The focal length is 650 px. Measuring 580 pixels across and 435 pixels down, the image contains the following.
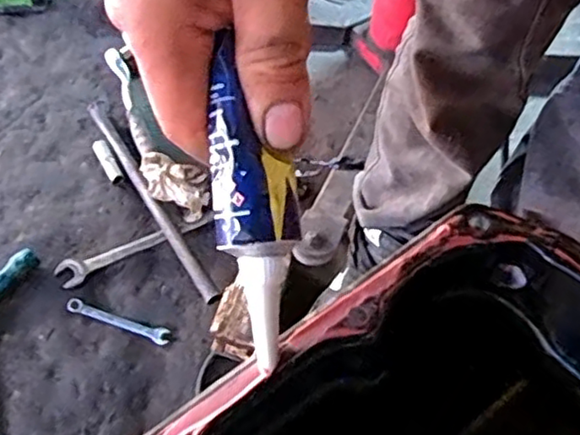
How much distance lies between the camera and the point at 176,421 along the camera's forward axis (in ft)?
0.688

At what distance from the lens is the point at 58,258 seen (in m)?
0.885

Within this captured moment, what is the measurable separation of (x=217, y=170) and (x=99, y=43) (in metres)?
1.029

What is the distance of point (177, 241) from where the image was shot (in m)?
0.879

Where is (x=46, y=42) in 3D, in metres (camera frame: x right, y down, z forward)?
(-0.449, -0.322, 1.159)

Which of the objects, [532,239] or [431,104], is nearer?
[532,239]

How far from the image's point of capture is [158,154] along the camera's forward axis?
0.937m

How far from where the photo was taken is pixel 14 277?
850 millimetres

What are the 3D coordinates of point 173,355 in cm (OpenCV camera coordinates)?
(-14.9, 17.4, 83.1)

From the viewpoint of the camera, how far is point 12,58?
3.709 ft

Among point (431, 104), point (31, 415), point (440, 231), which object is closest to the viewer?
point (440, 231)

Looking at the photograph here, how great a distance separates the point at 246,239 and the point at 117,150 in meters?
0.825

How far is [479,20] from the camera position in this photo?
46.0cm

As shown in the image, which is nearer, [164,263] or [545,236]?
[545,236]

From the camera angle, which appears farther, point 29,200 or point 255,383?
point 29,200

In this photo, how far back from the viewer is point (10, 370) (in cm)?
79.3

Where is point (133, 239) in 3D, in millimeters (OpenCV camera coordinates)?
(-225, 31, 924)

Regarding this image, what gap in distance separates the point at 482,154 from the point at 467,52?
141 mm

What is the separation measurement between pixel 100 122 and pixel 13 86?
0.650 ft

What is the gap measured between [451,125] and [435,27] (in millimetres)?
102

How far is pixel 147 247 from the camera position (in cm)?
90.3

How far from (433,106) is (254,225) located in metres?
0.372

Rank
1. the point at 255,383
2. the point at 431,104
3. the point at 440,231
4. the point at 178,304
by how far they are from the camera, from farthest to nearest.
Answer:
the point at 178,304
the point at 431,104
the point at 440,231
the point at 255,383
